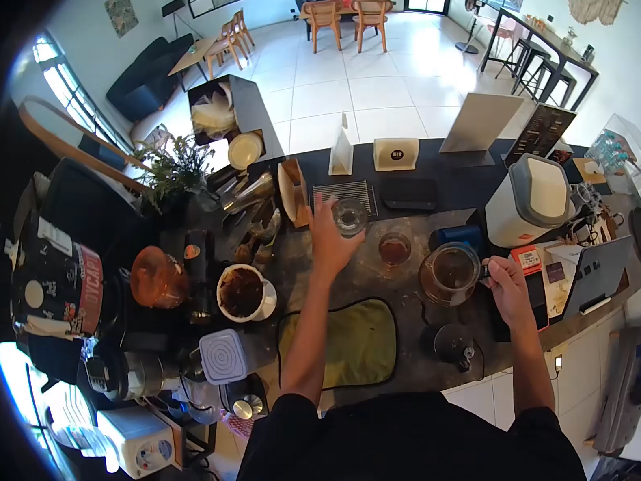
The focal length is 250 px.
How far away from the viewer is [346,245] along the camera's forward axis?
0.484 metres

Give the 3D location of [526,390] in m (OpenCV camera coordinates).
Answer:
(0.354, 0.278, 0.271)

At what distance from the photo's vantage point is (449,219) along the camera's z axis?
26.00 inches

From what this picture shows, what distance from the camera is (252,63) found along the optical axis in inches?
128.09

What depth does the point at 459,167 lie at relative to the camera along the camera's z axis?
734 millimetres

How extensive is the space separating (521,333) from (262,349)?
592mm

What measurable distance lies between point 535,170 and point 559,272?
331 millimetres

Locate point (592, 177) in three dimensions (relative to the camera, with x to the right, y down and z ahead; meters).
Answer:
(1.096, -0.275, 0.528)

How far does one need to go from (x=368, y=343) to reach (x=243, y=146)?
579 millimetres

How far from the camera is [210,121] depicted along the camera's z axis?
40.0cm

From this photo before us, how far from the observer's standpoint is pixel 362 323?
0.603 m

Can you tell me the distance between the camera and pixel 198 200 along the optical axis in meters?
0.787

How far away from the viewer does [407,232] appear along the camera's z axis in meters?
0.666

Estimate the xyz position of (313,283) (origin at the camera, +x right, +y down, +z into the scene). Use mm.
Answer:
(-14, 81, 468)

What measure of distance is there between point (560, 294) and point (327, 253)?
616 mm

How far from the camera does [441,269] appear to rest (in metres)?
0.461

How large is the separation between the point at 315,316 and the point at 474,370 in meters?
0.454

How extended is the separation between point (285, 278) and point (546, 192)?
67.8 cm
